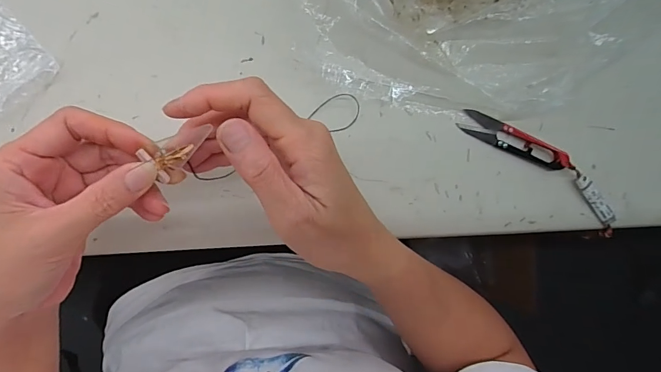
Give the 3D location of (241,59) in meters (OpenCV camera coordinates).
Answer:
(-0.072, -0.102, 0.309)

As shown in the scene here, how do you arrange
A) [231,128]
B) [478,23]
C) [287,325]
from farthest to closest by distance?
[287,325] > [478,23] > [231,128]

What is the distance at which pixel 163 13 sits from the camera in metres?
0.297

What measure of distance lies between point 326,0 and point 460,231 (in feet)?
0.743

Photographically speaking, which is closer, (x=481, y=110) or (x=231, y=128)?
(x=231, y=128)

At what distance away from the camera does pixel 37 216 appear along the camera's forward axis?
0.197 m

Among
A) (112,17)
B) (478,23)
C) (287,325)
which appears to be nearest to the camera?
(112,17)

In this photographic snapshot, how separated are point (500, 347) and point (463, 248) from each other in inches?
27.58

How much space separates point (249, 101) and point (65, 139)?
0.352 feet

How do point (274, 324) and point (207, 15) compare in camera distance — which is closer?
point (207, 15)

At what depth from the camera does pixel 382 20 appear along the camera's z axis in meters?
0.317

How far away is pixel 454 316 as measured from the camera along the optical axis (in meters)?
0.315

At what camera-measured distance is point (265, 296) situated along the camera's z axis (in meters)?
0.385

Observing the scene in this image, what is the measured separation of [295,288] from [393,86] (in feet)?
0.727

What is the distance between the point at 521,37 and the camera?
13.49 inches

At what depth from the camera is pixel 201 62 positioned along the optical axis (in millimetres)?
303

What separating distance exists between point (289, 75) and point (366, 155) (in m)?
0.092

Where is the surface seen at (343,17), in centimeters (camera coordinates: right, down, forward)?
(1.0, -13.8, 31.6)

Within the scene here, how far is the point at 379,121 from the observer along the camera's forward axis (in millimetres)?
332

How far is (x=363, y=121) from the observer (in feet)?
1.076

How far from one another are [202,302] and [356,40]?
0.931 feet

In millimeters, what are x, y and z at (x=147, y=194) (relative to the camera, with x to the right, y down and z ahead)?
(-109, 5, 227)
